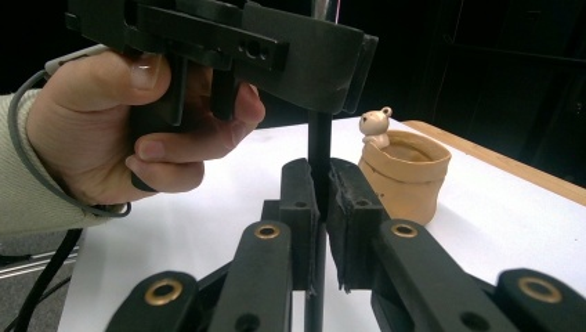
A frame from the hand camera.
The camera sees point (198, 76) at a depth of 16.7 centimetres.
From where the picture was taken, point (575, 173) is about 169.9 centimetres away.
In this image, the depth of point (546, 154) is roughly 129.7 centimetres.
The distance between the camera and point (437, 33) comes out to 129.3 centimetres.
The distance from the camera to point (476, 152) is 50.6 centimetres.
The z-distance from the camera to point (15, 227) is 18.1 centimetres.
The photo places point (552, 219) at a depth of 31.3 centimetres.
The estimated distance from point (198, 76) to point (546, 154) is 161.9 centimetres.
